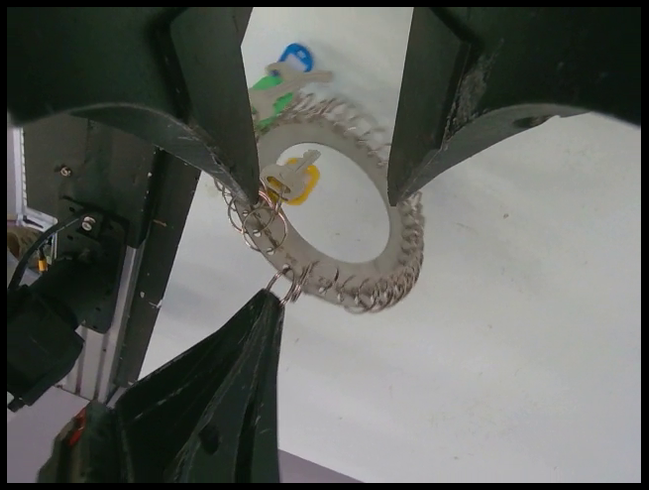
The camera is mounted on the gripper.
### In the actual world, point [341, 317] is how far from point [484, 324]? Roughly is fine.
Around 15 centimeters.

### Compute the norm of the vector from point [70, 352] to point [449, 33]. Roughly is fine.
Estimated: 42 centimeters.

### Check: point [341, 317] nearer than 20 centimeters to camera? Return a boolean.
False

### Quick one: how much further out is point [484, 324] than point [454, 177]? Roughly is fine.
It's 9 centimeters farther away.

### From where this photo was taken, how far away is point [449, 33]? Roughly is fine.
Close to 8 centimeters.

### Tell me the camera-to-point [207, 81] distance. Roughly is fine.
Roughly 8 centimeters from the viewpoint.

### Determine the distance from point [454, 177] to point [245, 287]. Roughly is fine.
Roughly 25 centimeters.

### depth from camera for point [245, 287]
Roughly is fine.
The camera is 42 centimeters from point [245, 287].

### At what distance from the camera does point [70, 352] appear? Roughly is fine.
Close to 36 centimeters.

